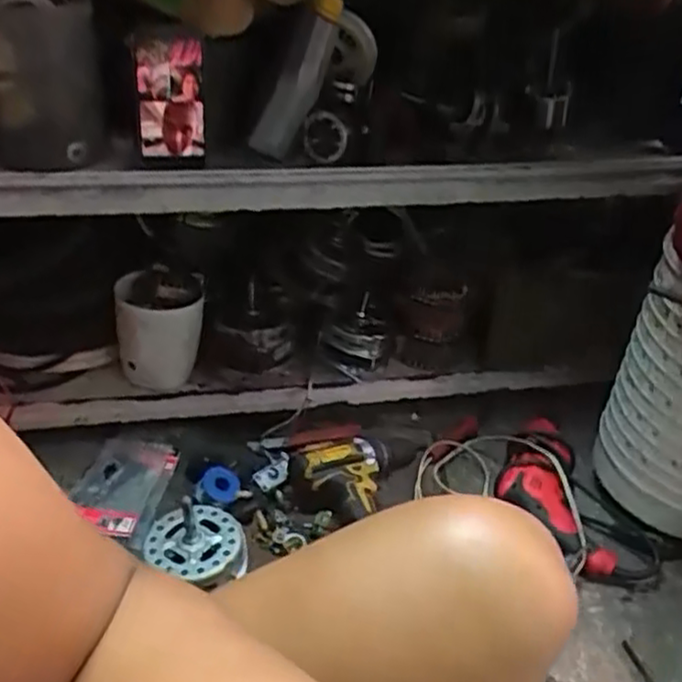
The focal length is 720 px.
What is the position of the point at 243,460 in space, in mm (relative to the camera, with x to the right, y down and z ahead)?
(-144, 177, 1067)

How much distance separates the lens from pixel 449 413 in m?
1.177

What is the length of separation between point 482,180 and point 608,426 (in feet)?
1.272

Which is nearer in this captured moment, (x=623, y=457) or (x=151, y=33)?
(x=151, y=33)

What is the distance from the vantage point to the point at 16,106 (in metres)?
0.847

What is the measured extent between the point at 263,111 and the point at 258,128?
33 mm

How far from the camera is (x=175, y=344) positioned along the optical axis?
1.038 metres

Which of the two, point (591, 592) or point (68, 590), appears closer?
point (68, 590)

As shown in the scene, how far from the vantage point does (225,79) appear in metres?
0.955

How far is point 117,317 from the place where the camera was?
103.8cm

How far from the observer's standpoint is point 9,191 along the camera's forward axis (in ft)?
2.931

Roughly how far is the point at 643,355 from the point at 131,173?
69.9 centimetres

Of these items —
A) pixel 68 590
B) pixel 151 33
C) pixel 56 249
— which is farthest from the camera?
pixel 56 249

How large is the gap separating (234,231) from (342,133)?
1.082 feet

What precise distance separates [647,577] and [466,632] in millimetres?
702

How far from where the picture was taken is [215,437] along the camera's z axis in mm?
1121

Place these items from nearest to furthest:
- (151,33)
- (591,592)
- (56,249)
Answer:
1. (151,33)
2. (591,592)
3. (56,249)

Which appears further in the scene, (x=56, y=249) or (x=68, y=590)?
(x=56, y=249)

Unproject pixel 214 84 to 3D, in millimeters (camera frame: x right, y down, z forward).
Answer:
(-171, -348, 979)

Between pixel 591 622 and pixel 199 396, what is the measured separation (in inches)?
24.61

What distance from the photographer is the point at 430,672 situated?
0.356 m

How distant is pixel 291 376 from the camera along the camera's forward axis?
1.124 m

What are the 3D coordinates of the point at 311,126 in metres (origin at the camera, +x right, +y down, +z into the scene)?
(-0.039, -0.279, 0.935)
